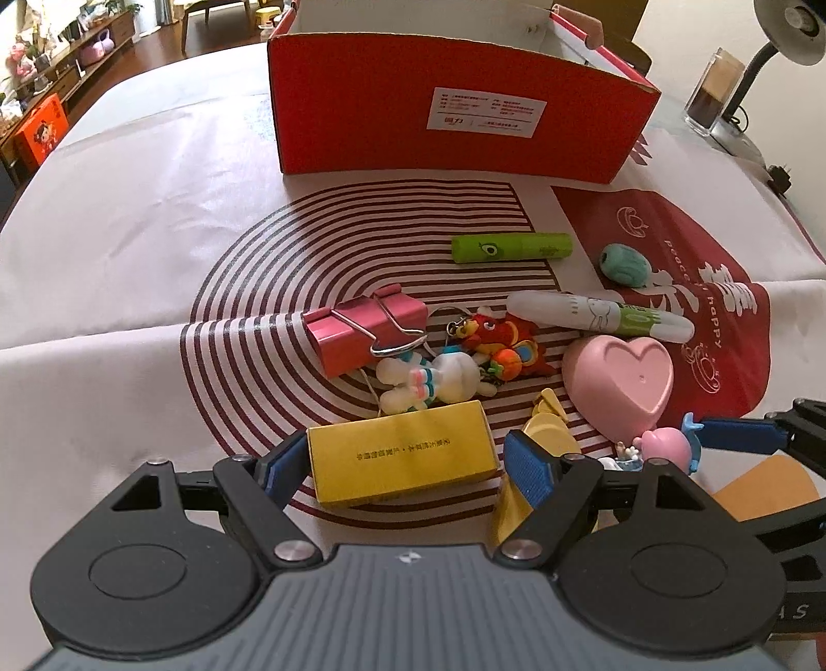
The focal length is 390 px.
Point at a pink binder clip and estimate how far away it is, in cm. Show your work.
Pixel: (365, 329)
Opposite edges: (313, 347), (426, 307)
Span in pixels = sqrt((426 - 313)^2 + (347 - 307)^2) = 120 px
Real span ≈ 5.1 cm
Distance from the camera = focal length * real span / span in pixels = 390 * 5.1 / 120 = 16.6 cm
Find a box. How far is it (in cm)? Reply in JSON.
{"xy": [483, 84], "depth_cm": 19.9}
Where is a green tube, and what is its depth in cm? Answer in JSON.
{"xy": [480, 248], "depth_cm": 21.4}
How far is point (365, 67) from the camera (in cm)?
18.1
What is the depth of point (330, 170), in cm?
25.3
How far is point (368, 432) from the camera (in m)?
0.13
